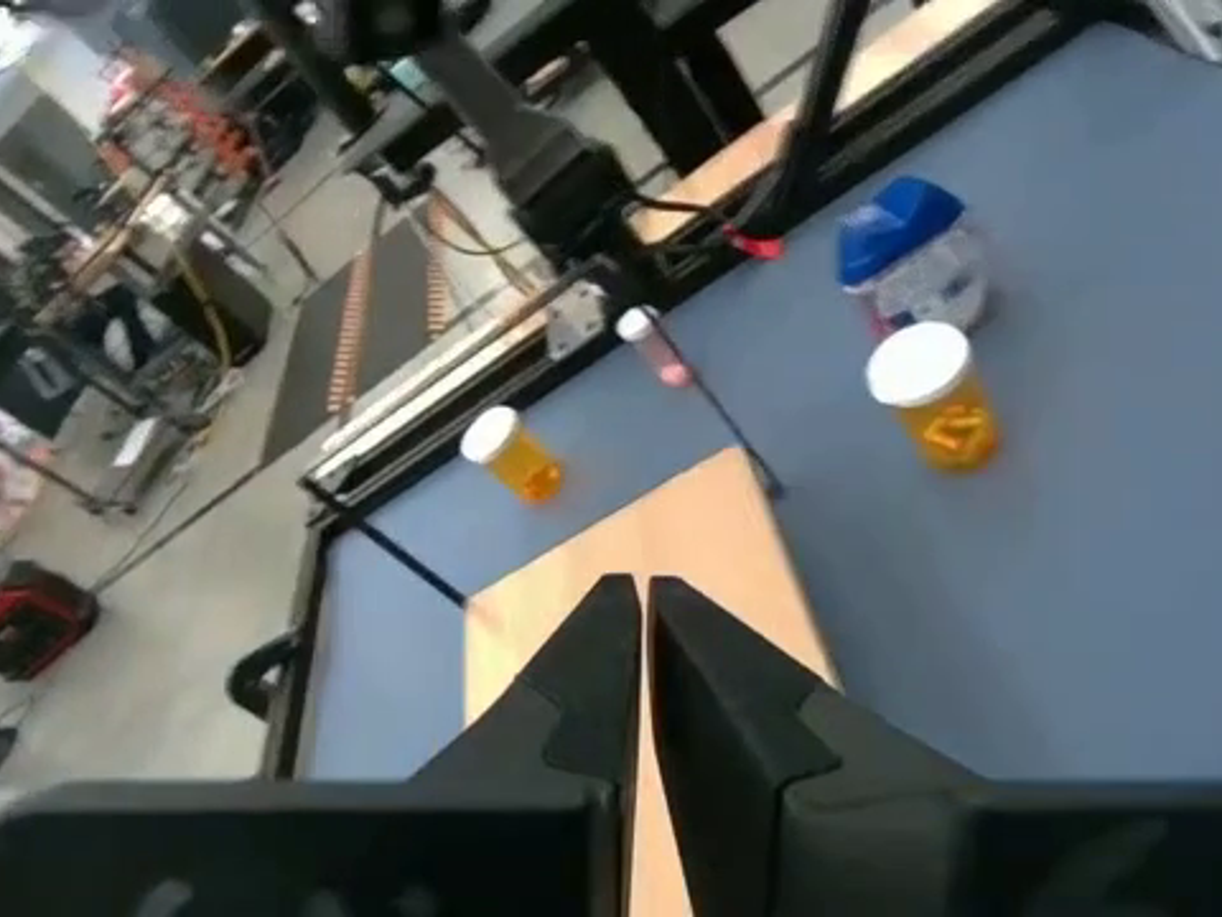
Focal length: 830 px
grip width for the small white cap at column 920, row 365 = 4.7cm
depth of the small white cap at column 920, row 365 = 39.1cm
